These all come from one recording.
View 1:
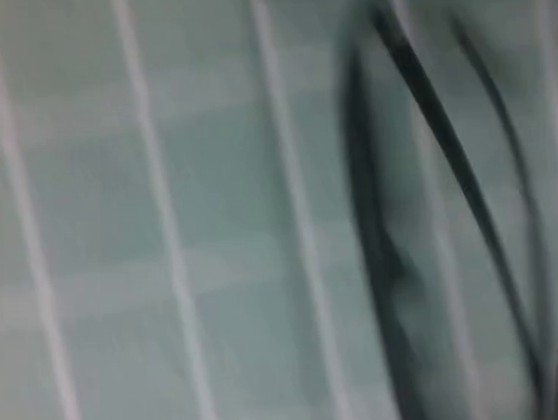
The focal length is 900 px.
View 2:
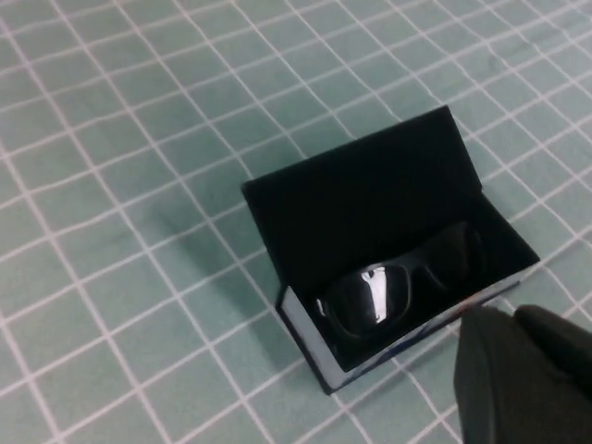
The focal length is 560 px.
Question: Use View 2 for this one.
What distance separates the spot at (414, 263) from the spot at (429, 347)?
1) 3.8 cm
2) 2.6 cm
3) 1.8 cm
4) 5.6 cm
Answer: 4

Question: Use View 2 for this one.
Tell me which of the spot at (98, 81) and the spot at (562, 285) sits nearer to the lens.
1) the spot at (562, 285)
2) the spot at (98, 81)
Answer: 1

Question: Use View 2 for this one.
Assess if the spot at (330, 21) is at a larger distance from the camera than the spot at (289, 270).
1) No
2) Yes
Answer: 2

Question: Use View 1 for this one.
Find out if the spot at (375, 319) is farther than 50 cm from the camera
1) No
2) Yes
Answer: 1

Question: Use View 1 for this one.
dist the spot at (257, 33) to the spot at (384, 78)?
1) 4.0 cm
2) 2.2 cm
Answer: 1

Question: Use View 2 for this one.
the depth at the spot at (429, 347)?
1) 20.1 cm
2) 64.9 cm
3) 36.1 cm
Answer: 3

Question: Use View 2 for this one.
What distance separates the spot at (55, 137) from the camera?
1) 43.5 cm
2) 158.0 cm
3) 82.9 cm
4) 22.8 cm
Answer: 1

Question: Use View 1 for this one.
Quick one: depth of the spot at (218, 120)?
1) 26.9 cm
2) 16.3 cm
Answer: 1

